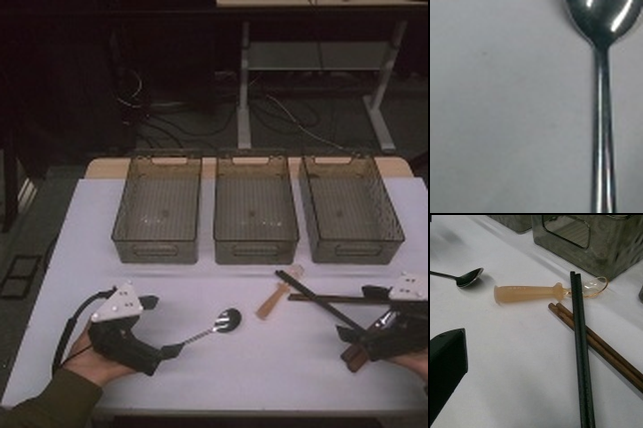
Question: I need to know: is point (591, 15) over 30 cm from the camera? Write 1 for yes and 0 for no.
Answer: 0

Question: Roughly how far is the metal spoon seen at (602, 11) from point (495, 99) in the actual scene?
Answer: 5.8 cm

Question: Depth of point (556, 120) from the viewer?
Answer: 16.3 cm

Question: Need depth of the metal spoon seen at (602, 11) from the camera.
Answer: 18.3 cm

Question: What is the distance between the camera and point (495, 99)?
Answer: 16.5 cm

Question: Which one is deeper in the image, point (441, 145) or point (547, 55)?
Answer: Point (547, 55)

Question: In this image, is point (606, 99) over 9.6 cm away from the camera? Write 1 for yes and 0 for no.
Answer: 1

